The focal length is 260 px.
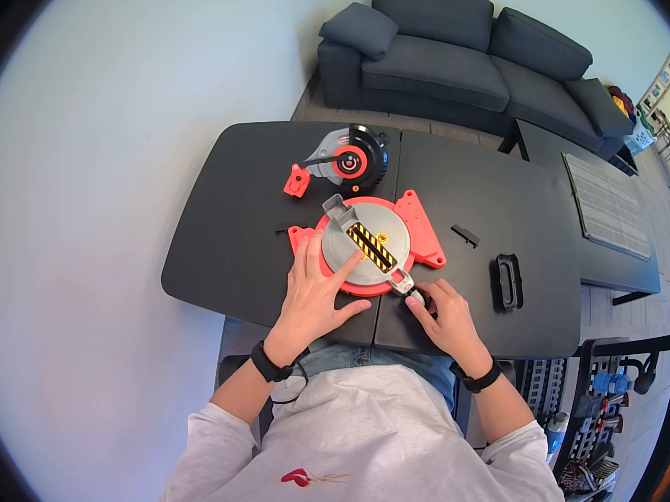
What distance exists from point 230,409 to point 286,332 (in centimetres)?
15.9

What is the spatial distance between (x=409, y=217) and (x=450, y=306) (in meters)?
0.17

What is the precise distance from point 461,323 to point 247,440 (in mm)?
358

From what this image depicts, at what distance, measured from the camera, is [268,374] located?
314mm

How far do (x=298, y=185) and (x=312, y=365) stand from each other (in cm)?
34.4

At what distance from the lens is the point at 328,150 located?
44.6 cm

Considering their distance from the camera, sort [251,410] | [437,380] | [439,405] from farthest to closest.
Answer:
1. [437,380]
2. [439,405]
3. [251,410]

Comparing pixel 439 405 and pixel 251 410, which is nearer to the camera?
pixel 251 410

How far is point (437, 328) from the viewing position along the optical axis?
1.127 feet

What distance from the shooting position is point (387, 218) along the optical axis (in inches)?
17.17

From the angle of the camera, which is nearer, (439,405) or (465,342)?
(465,342)

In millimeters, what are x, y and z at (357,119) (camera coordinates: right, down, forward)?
(123, -780, 1389)

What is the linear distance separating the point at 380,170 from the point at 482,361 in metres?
0.37

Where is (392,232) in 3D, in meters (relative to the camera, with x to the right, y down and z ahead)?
(0.097, -0.031, 0.428)

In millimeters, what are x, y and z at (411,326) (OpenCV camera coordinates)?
(130, 129, 414)

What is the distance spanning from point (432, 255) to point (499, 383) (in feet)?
0.79

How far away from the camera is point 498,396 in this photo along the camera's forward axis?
0.28 metres

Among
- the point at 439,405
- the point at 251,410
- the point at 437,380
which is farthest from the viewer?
the point at 437,380

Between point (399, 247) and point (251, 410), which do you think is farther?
point (399, 247)

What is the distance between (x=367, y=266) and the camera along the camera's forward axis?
417 mm

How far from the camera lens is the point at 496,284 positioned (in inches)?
16.26

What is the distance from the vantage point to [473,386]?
31.4 centimetres

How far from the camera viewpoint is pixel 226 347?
90.9cm
